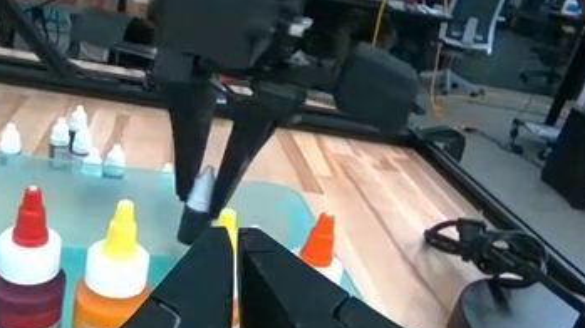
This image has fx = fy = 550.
(1) Point (515, 148) closer than 80 inches to the lens?
A: Yes
B: No
Solution: B
(2) Which one is more distant from the lens: point (196, 171) or point (376, 188)?
A: point (196, 171)
B: point (376, 188)
Solution: B
(3) Give the 3D distance separating point (515, 148) and point (456, 39).
A: 28.0 inches
B: 43.2 inches
Solution: B
